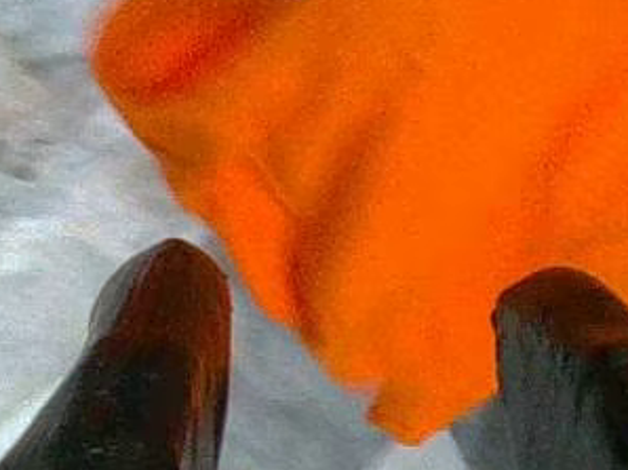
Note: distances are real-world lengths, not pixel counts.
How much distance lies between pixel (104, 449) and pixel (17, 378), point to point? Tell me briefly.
roughly 32.1 inches
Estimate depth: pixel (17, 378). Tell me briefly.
I'd say 32.2 inches.
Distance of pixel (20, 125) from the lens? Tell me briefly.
Close to 38.6 inches.
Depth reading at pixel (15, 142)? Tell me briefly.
Pixel (15, 142) sits about 38.0 inches away.
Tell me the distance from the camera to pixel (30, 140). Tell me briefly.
38.4 inches from the camera.
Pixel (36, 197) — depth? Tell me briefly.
About 37.0 inches.
